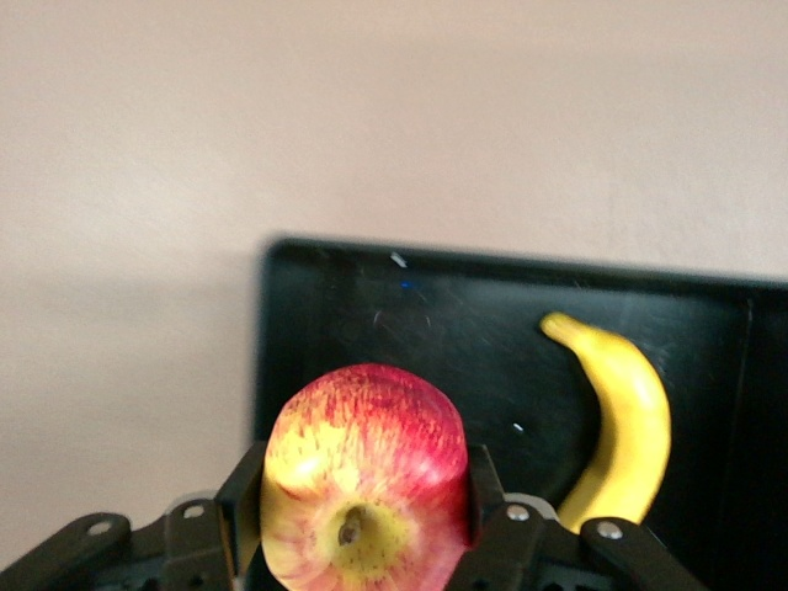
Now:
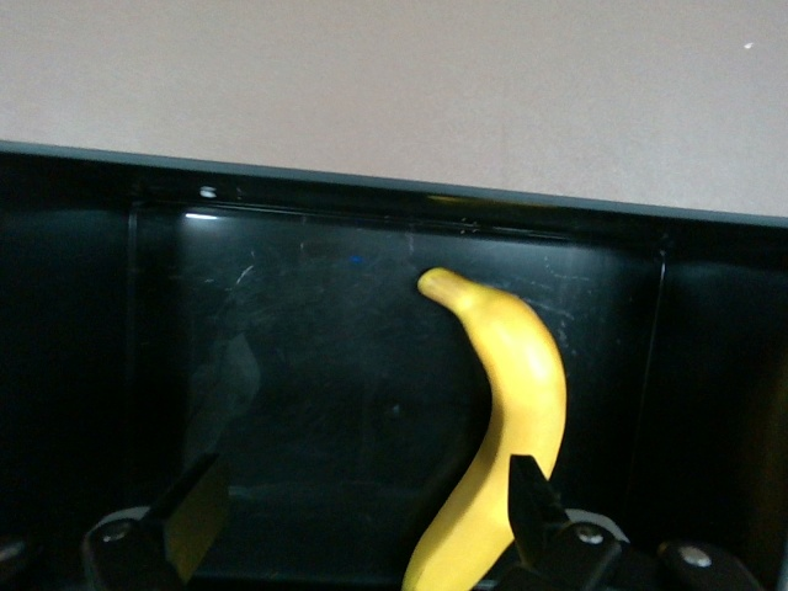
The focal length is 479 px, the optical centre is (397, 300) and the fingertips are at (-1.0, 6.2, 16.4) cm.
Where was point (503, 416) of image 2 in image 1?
[615, 436]
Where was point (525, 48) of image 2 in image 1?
[626, 135]
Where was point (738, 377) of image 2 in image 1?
out of view
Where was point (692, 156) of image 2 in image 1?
[774, 222]
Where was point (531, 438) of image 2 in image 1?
[639, 455]
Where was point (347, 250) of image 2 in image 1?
[482, 299]
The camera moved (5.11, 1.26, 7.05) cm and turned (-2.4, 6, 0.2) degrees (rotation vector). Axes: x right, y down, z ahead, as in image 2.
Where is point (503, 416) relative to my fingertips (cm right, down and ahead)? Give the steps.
In image 1: (615, 436)
Lens distortion: small
Without the rotation = (615, 436) rotated by (2.4, -6, -0.2) degrees = (555, 409)
Shift in x = 555 - 503 = 52 px
Pixels from centre = 555 - 397 = 158 px
Depth = (focal length * move right - pixels from centre * move ahead) / shift = (479 * 5.11 - 158 * 7.05) / 52 = (2447.69 - 1113.9) / 52 = 1333.79 / 52 = 25.6 cm
Right of the camera = (x - centre x) * depth / focal length = (503 - 397) * 25.6 / 479 = 5.7 cm
Down from the camera = (y - centre y) * depth / focal length = (416 - 300) * 25.6 / 479 = 6.2 cm
Offset = (right, down, depth) - fingertips = (5.7, 6.2, 25.6) - (-1.0, 6.2, 16.4) = (6.7, 0.0, 9.2) cm
Is that point where the fingertips would close? no
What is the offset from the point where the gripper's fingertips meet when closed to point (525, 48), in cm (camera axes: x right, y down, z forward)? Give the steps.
In image 1: (626, 135)
Lens distortion: small
Without the rotation = (626, 135) rotated by (2.4, -6, -0.2) degrees = (569, 119)
Shift in y = 119 - 48 = 71 px
Pixels from centre = 119 - 300 = -181 px
Depth = (focal length * move down - pixels from centre * move ahead) / shift = (479 * 1.26 - (-181) * 7.05) / 71 = (603.54 - (-1276.05)) / 71 = 1879.59 / 71 = 26.5 cm
Right of the camera ~ 7.1 cm
Down from the camera ~ -14.1 cm
Offset = (right, down, depth) - fingertips = (7.1, -14.1, 26.5) - (-1.0, 6.2, 16.4) = (8.1, -20.3, 10.1) cm
Is that point where the fingertips would close? no
